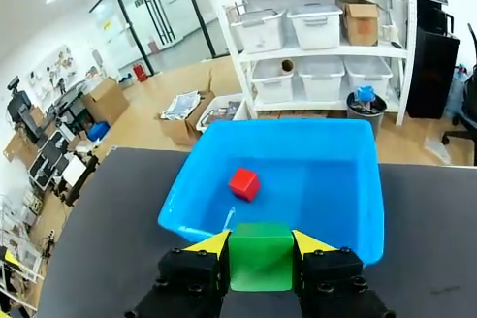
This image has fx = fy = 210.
As seen in the photo, which lies farther from the camera: the green cube at (260, 264) or the blue plastic box?
The blue plastic box.
how far away is the red cube at (244, 183) from the camera in this shot
Give it in millimeters.
256 mm.
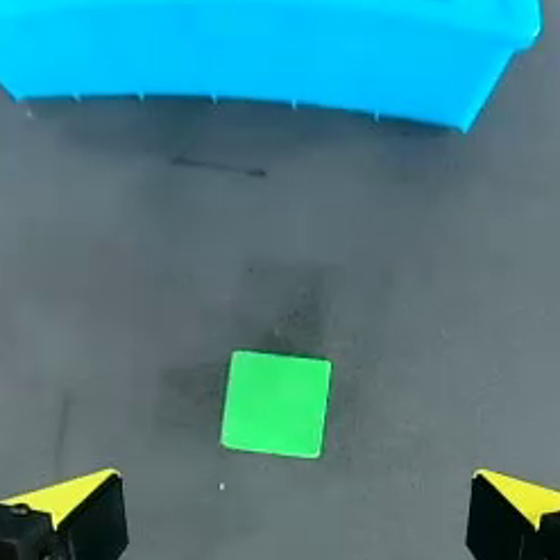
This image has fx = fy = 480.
how far away is the green cube from the camera in this shot
Give it in millimeters.
134 mm.
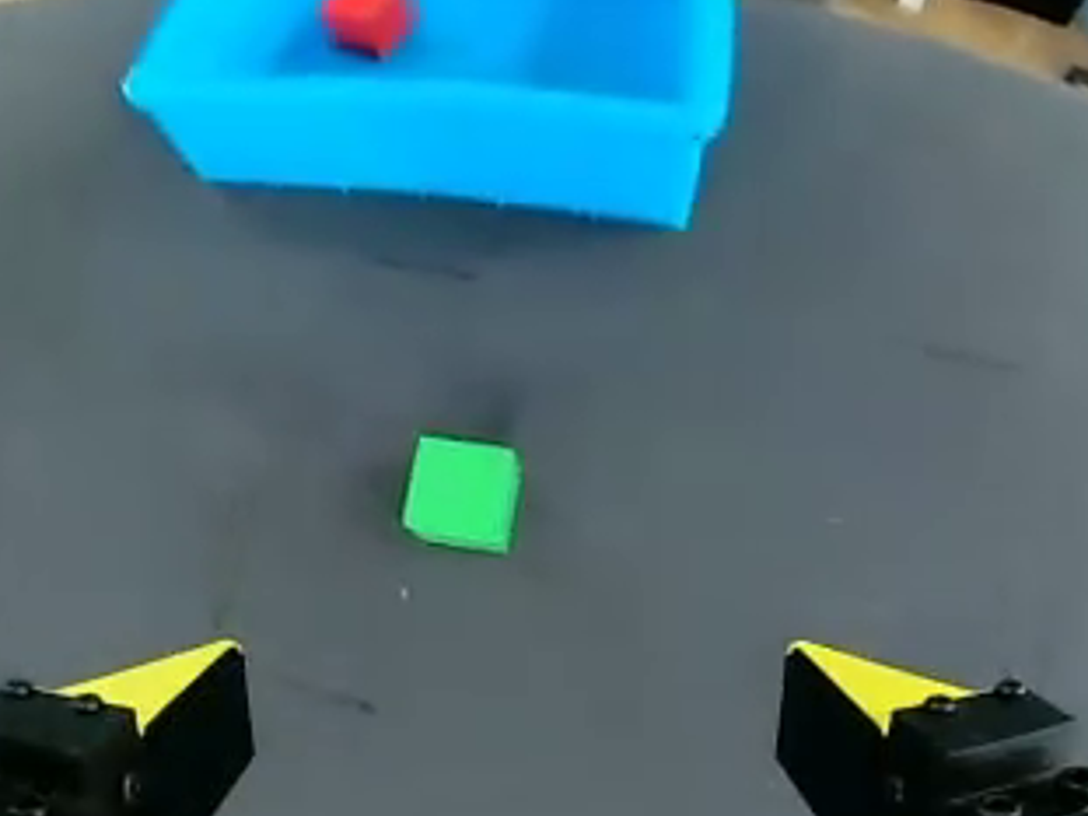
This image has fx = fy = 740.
how far away is the box from the camera in this shot
Give it in millimeters.
251 mm.
